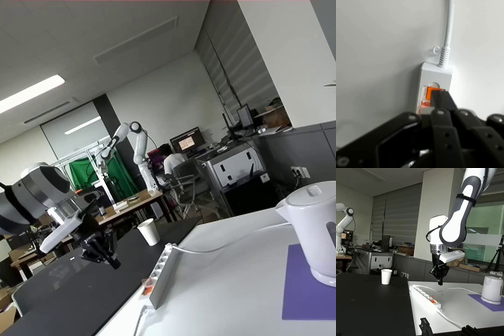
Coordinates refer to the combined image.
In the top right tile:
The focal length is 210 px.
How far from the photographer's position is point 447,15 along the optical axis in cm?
30.7

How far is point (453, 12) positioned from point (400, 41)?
0.093 meters

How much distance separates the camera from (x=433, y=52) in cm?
33.4

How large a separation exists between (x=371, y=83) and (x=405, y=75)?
0.221 feet

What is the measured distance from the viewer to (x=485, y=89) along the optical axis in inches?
13.45

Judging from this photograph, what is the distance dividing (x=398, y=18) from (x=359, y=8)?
2.60 inches

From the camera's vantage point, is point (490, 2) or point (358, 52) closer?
point (490, 2)

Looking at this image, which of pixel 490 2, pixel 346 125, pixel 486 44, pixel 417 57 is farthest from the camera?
pixel 346 125

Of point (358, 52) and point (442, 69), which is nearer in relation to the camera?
point (442, 69)

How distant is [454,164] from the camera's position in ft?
0.253

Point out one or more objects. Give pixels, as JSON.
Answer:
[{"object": "thick white cord", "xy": [450, 13]}]

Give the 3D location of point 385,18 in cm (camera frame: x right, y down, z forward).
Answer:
(-5.5, -10.5, 32.6)

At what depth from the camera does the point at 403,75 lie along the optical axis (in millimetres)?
356

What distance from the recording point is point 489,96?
1.129ft

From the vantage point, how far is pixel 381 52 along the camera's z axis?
1.140 ft

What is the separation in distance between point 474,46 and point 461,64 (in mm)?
34

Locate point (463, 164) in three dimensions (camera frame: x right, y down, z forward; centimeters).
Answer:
(1.6, 3.0, 7.7)

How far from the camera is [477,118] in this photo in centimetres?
12.6
